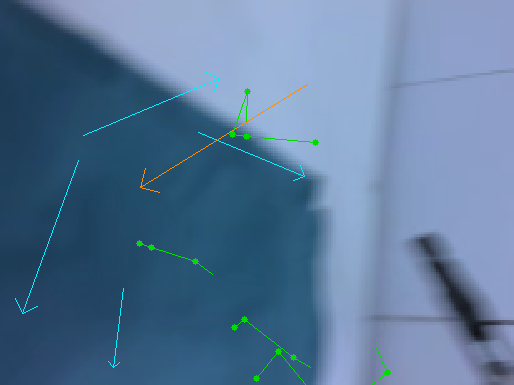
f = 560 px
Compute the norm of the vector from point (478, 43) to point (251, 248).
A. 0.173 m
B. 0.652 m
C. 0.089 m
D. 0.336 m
B
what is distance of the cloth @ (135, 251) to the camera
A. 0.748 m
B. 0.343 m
B
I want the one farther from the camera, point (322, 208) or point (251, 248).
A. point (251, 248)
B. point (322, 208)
B
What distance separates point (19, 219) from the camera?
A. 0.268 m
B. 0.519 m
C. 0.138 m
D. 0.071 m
A
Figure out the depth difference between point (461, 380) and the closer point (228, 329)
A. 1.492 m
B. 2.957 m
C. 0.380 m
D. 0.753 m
C
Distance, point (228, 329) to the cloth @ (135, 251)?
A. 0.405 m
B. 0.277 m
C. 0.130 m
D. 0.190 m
C
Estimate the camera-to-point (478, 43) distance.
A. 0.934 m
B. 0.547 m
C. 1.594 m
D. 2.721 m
A
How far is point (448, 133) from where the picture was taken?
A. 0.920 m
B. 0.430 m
A
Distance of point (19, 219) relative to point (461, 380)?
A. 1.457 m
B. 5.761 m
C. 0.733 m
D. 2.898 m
C
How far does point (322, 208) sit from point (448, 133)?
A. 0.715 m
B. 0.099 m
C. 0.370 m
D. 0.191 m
C
